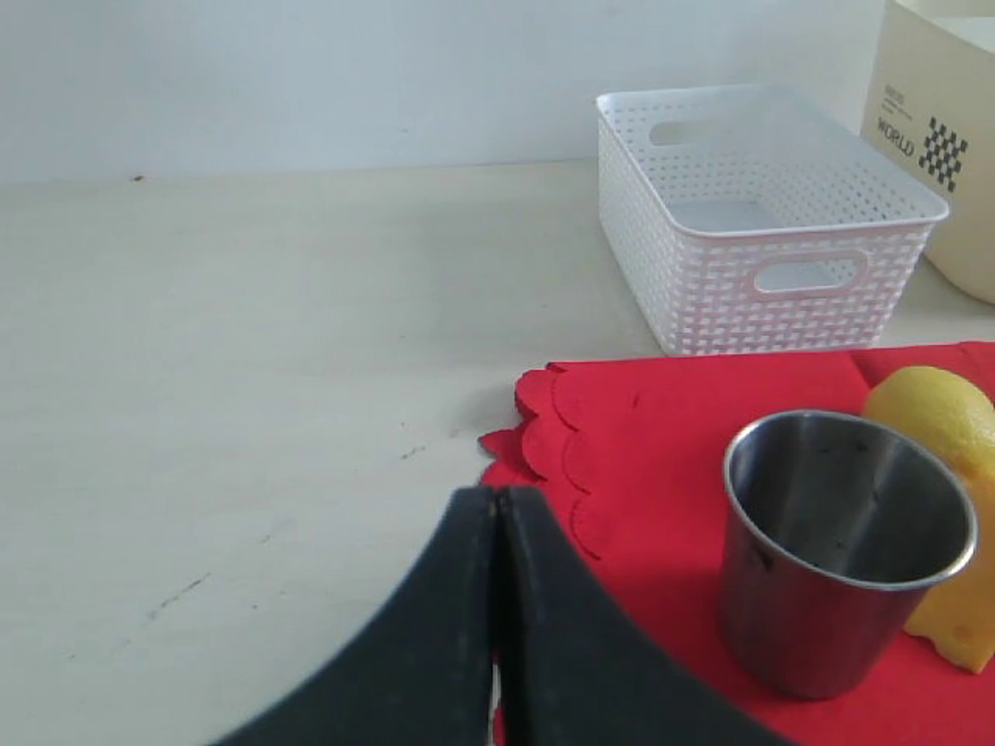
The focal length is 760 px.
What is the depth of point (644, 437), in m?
0.379
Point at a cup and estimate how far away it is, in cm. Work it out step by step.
Position in the image: (840, 544)
Edge pixels: (724, 638), (908, 439)
Apparent span = sqrt((908 - 724)^2 + (638 - 439)^2) = 271 px
Real span: about 9.9 cm
Depth = focal length * real span / apparent span = 760 * 9.9 / 271 = 27.8 cm
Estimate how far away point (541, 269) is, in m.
0.527
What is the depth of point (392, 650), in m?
0.073
